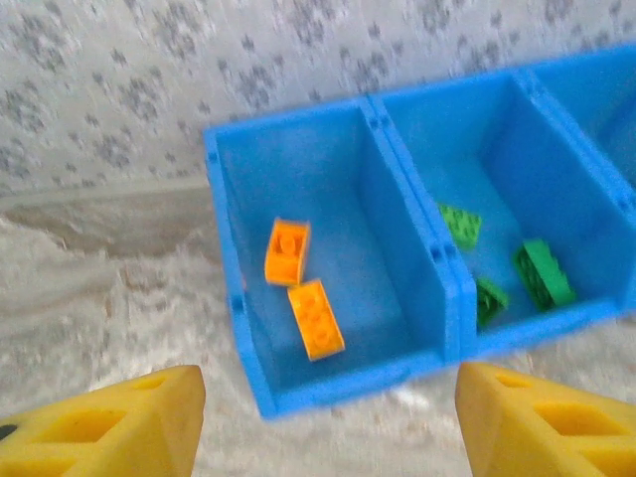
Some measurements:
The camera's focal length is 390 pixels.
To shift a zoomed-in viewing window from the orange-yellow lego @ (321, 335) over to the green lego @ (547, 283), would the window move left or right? right
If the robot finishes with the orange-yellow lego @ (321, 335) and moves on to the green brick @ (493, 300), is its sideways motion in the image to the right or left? right
